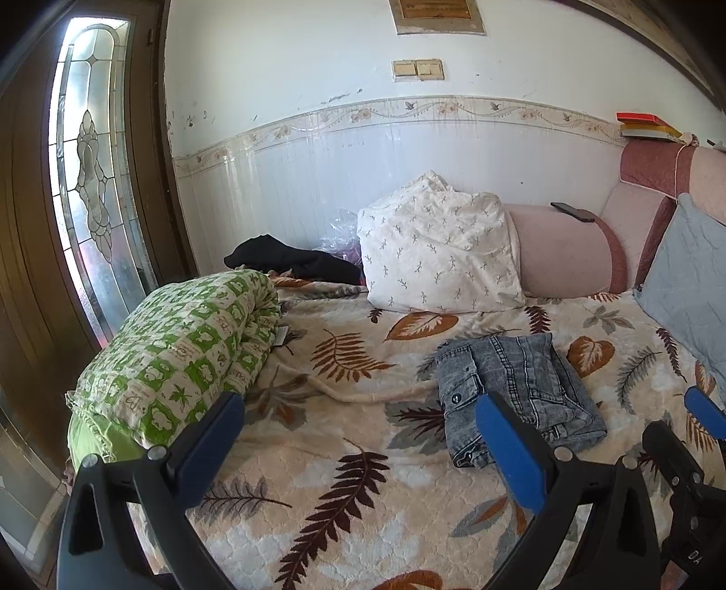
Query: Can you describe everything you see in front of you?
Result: I see a bed or couch covered with a beige, leaf-patterned spread, with a folded piece of denim, a green-and-white patterned bundle, a white pillow-like bundle and some dark fabric on it. Pink padded cushions line the back, and the wall behind has a floral border and light switches. A tall decorative glass panel in a dark frame is on the left, and black gripper arms with blue pads reach in from the bottom and right edges.
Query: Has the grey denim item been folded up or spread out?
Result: It is folded up.
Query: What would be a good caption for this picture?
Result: Robot grippers reach over a leaf-patterned bedspread holding folded denim and bundled bedding.
Query: is the point @ (517, 395) closer than 500 mm to the camera
Write 1 for yes and 0 for no.
Result: 1
